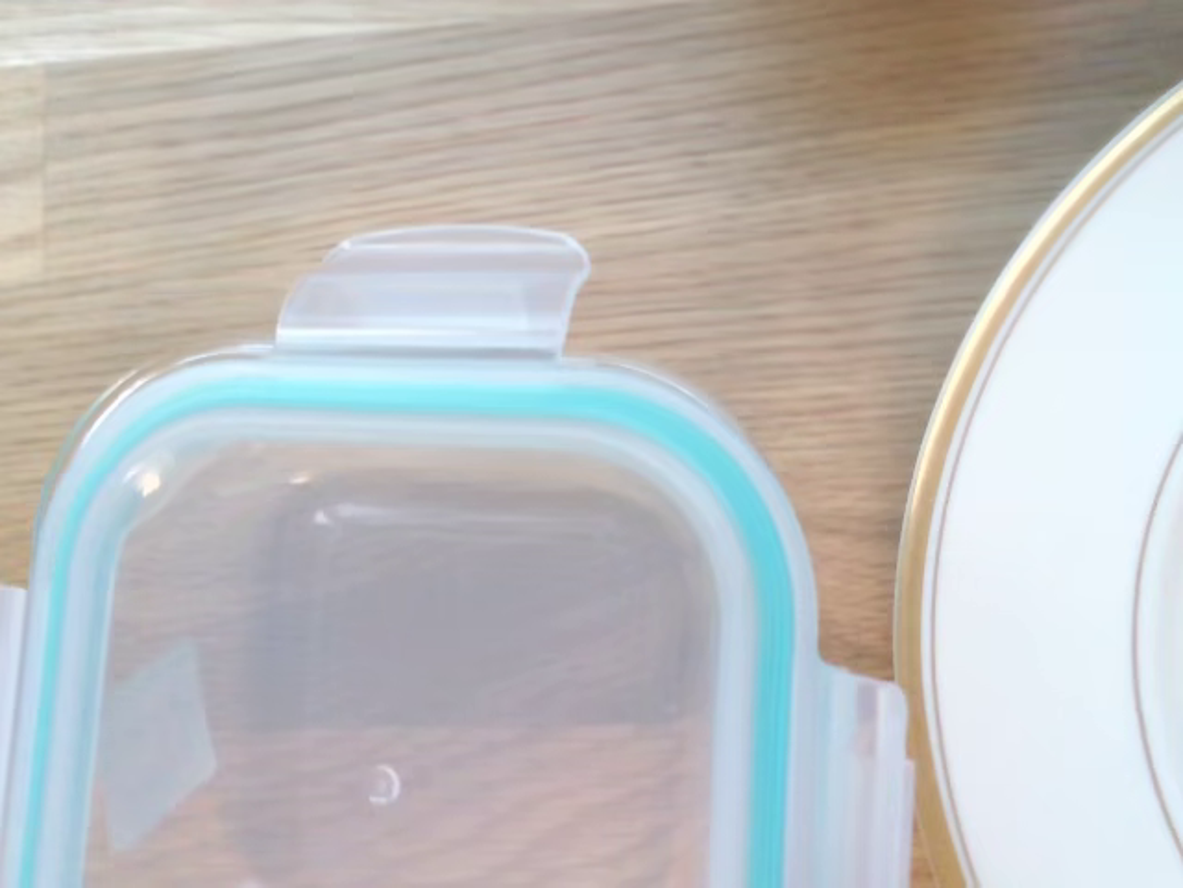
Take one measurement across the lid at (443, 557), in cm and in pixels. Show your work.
Real span ≈ 16.6 cm
Opposite edges: (34, 557), (806, 557)
Span in pixels = 806 - 34 = 772 px
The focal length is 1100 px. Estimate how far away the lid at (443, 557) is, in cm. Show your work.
Depth = focal length · real span / span in pixels = 1100 · 16.6 / 772 = 23.7 cm
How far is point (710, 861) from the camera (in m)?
0.228
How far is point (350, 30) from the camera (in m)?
0.251
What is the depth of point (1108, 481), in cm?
21.1
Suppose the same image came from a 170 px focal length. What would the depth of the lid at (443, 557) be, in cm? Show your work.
Depth = focal length · real span / span in pixels = 170 · 16.6 / 772 = 3.7 cm
